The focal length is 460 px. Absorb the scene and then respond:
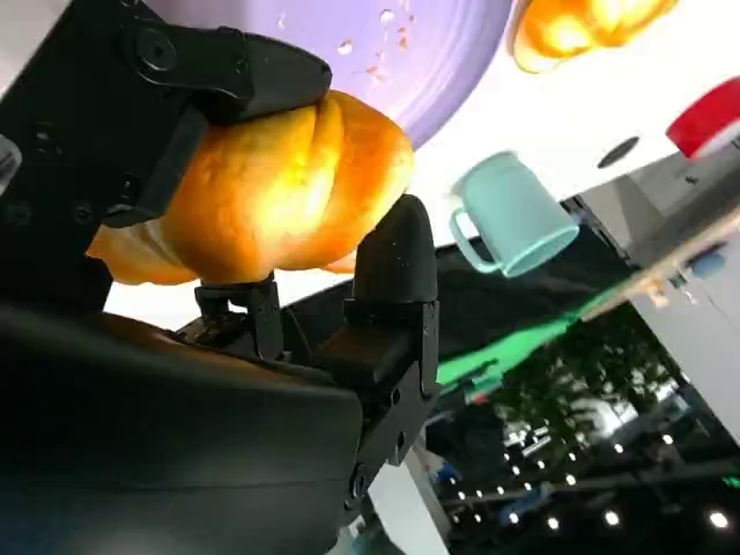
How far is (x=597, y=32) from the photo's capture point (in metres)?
0.25

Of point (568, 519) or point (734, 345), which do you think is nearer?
point (734, 345)

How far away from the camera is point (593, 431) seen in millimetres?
3664

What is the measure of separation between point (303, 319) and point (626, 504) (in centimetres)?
437.8

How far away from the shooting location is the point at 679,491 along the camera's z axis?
3.63m

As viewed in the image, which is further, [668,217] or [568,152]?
[668,217]

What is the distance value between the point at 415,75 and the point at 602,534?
16.177ft

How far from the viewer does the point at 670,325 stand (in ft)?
6.84

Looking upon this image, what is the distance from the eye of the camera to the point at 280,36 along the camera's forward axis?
0.20 meters

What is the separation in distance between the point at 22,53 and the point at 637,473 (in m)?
4.70

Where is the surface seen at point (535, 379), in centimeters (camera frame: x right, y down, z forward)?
(135.9, 80.7, 370.7)

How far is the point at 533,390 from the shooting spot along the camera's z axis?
145.05 inches

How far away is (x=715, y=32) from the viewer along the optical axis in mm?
392

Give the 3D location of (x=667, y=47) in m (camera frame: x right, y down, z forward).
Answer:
(0.250, -0.197, 0.377)

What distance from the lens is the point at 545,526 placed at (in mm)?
4402

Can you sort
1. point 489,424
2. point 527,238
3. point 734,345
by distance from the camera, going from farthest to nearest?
1. point 489,424
2. point 734,345
3. point 527,238

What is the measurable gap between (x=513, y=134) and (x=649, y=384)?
3.86m

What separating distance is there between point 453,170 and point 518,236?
0.08 m

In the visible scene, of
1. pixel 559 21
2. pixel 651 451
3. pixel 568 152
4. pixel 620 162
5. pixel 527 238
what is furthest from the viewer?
pixel 651 451

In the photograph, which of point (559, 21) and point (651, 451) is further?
point (651, 451)

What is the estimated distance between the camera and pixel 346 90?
25.0 cm

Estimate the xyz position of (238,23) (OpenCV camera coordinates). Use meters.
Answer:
(-0.055, -0.109, 0.190)

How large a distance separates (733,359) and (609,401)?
188.1cm
